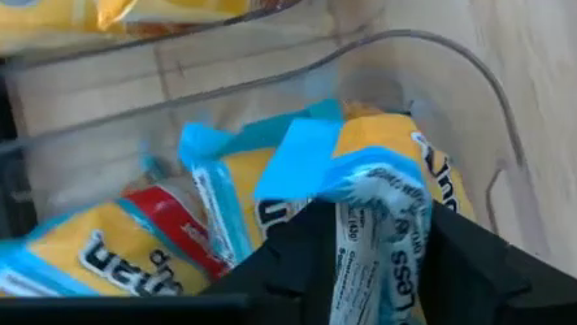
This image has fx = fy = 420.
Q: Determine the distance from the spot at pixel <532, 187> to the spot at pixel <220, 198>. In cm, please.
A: Roughly 15.5 centimetres in a straight line.
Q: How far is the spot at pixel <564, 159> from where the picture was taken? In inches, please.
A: 7.7 inches from the camera.
